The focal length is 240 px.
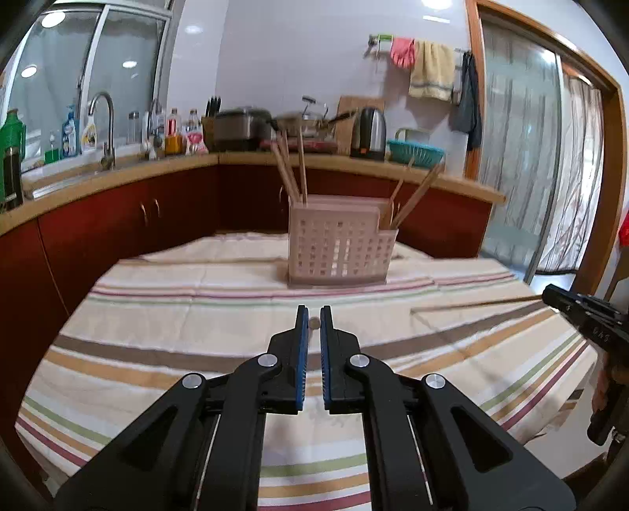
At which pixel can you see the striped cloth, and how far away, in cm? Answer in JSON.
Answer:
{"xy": [197, 315], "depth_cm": 32.3}

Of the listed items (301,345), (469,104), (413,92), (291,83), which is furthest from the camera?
(291,83)

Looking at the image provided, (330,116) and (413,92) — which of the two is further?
(330,116)

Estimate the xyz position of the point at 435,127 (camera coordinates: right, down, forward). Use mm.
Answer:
(649, -683, 1059)

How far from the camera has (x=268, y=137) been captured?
1109mm

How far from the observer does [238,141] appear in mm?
1018

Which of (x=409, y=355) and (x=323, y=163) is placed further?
(x=323, y=163)

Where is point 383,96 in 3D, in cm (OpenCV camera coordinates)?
(37.5, -86.3, 108.9)

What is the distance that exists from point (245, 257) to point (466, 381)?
47.3 centimetres

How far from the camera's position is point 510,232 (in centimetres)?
128.3

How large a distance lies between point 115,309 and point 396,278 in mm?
523

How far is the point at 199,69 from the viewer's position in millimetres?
1159

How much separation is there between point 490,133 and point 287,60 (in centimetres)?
137.8

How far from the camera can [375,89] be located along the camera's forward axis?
1.087m

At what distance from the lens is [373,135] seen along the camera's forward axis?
0.845m

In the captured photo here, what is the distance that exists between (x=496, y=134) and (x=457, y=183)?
1.016m

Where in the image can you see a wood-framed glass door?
[523, 130]

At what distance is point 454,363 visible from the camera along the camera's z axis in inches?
10.45

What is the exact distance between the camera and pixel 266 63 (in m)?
1.195
